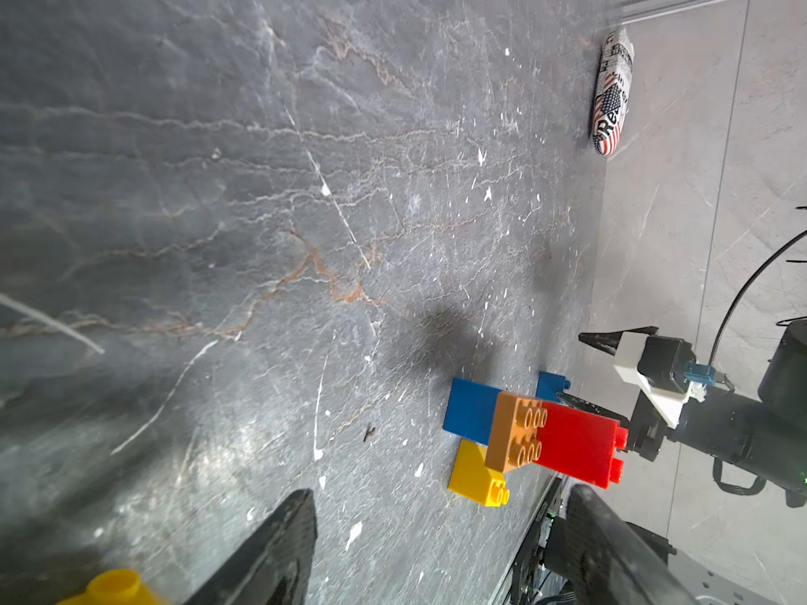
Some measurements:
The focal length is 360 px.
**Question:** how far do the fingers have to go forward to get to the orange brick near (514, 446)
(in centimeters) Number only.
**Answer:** 5.5

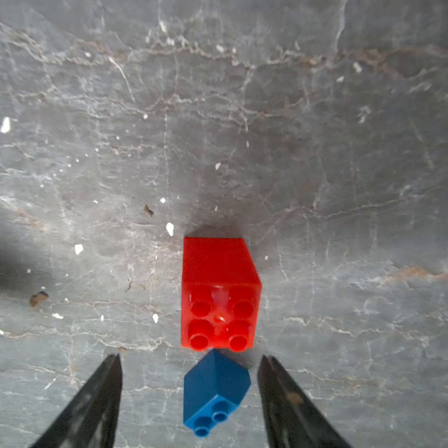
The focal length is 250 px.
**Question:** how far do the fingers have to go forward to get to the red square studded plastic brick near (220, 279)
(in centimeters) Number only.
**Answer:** 1.9

